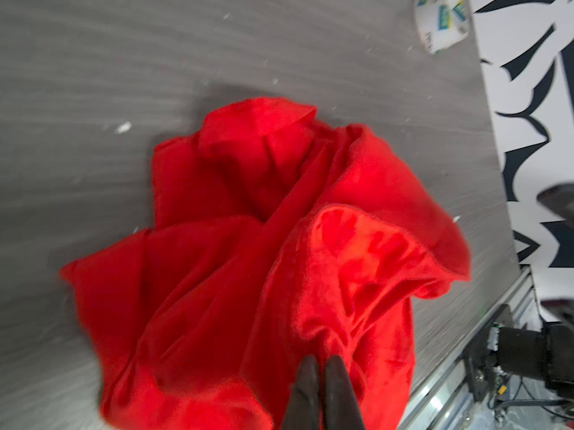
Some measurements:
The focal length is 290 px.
| the point at 117,298 depth (cm) | 14 |
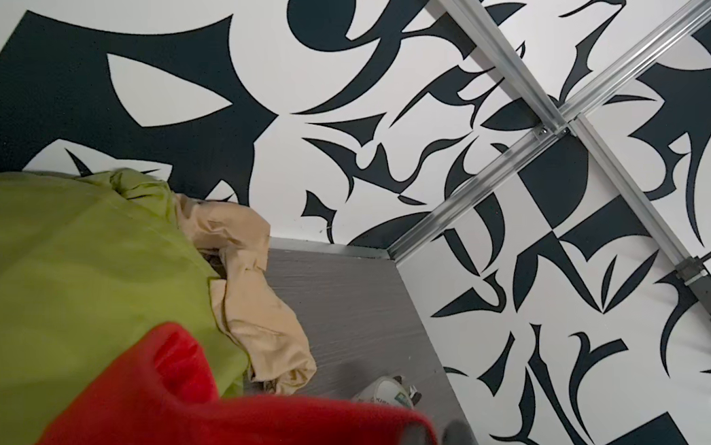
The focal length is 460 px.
| the point at 351,36 depth (cm) | 48 |
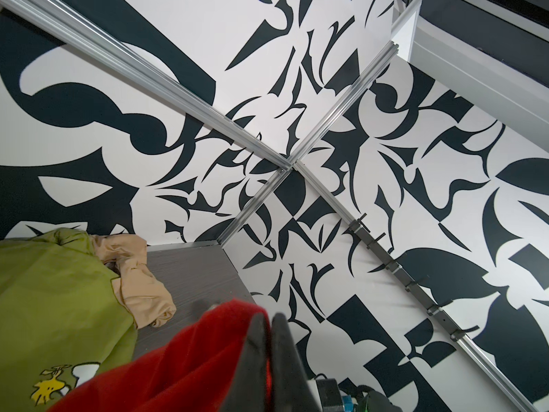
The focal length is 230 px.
| the point at 341,15 depth (cm) | 54 |
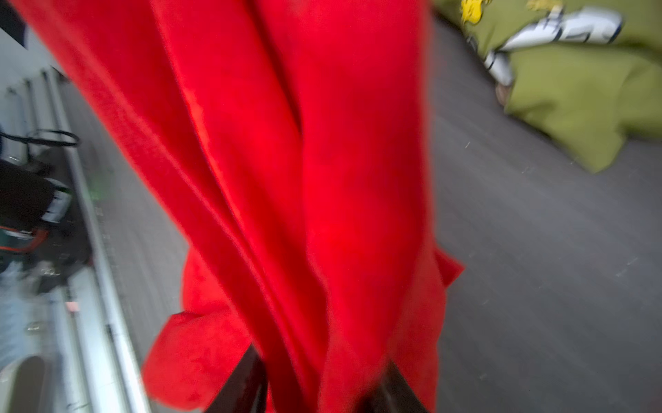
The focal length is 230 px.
| the point at 592,173 depth (cm) | 22 |
